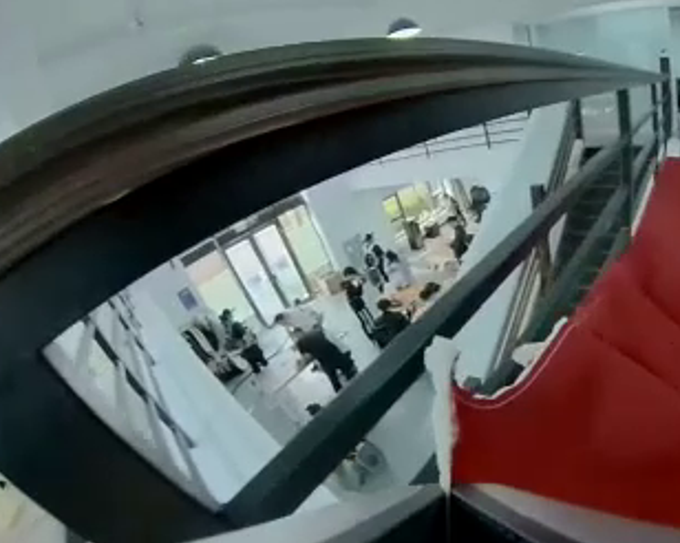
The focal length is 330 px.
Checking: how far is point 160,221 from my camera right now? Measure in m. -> 0.147
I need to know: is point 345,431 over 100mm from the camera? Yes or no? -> Yes.
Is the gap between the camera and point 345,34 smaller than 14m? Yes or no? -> Yes.
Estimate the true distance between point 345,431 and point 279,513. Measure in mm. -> 83
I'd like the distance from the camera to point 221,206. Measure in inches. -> 6.4
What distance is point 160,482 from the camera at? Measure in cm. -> 17.6
